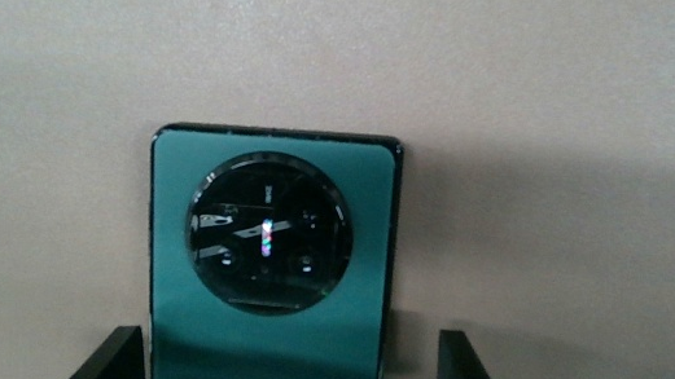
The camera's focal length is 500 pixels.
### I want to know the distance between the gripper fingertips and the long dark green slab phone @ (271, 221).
About 5.0 centimeters

